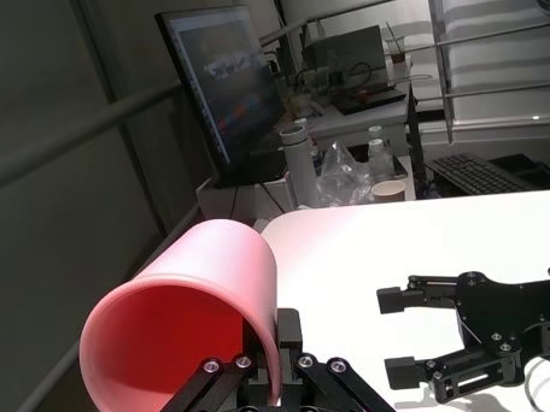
### The spot at pixel <56, 142> — depth in centimeters?
80 centimetres

### I want to know how far the spot at pixel <121, 37> is from the camera. Answer in centimeters.
142 centimetres

### Which is the far one, the spot at pixel <41, 284> or the spot at pixel <118, 5>?
the spot at pixel <118, 5>

### What's the distance from my viewpoint to the spot at pixel <520, 298> in centimeters?
32 centimetres

